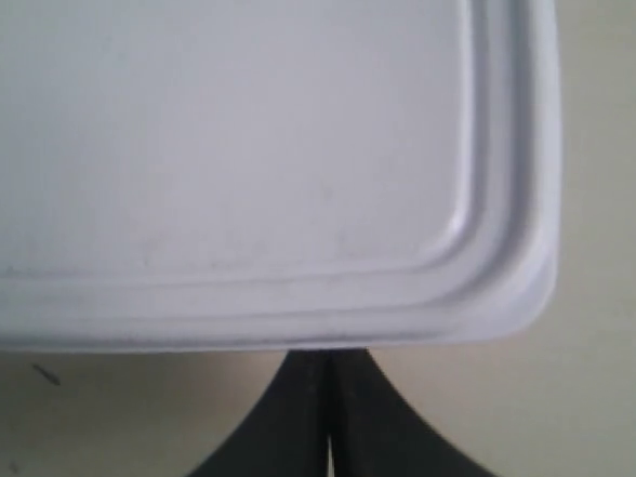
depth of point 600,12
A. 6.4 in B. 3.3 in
A. 6.4 in
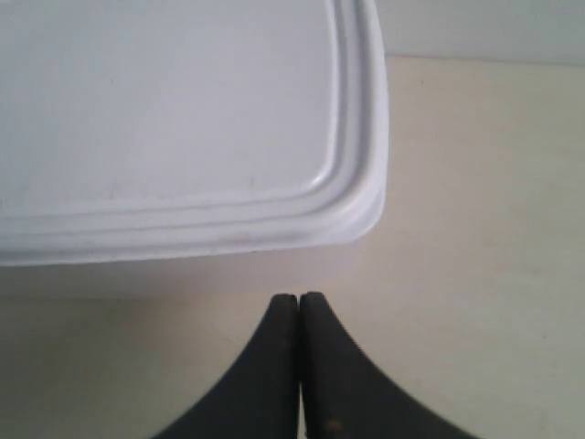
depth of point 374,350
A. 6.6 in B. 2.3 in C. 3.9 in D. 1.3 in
A. 6.6 in
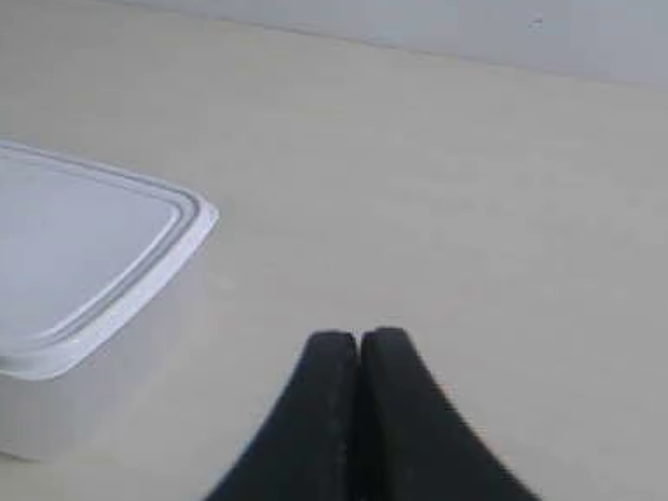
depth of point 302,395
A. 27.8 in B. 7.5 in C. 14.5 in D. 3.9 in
D. 3.9 in
